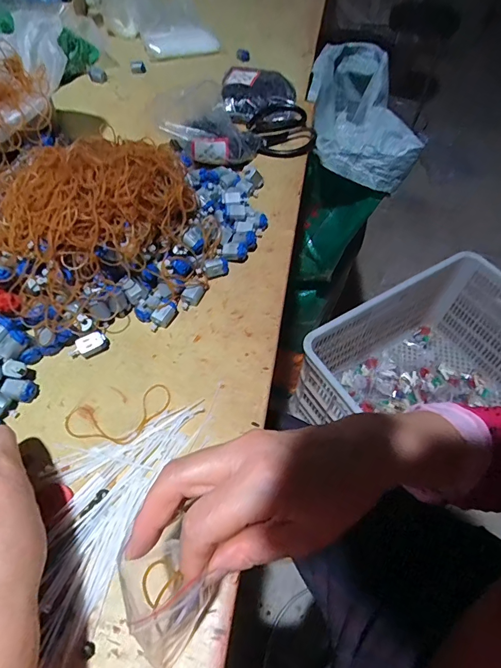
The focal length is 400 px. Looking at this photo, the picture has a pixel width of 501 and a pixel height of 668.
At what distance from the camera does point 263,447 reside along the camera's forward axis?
0.688 feet

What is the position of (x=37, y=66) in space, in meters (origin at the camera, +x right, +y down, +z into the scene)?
(-0.249, -0.313, 0.473)

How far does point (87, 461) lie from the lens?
34.2 cm

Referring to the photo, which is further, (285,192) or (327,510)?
(285,192)

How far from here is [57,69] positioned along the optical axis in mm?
470

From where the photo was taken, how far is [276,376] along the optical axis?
1156 mm

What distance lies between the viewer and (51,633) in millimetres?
272

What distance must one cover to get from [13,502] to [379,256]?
1645 millimetres

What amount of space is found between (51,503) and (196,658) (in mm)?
156

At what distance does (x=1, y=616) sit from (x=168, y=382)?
21.0cm

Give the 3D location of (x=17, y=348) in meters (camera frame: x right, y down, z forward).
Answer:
(-0.218, 0.013, 0.377)

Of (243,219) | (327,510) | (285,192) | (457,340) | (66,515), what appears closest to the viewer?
(327,510)

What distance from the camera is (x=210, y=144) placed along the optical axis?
535 millimetres

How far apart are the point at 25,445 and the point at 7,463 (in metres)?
0.088

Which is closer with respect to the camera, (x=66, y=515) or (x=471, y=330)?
(x=66, y=515)

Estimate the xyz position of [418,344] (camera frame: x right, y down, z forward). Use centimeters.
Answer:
(52.7, 3.3, 126.8)

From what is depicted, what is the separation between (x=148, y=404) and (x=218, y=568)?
18.7 cm

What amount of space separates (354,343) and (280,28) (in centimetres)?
76.9

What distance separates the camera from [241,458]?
0.696ft

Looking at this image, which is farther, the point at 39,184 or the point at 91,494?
the point at 39,184

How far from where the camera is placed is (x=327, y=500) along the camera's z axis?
8.46 inches

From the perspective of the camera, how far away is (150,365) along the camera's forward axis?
397 millimetres

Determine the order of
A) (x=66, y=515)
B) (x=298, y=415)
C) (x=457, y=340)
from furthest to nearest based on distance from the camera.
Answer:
(x=457, y=340) → (x=298, y=415) → (x=66, y=515)
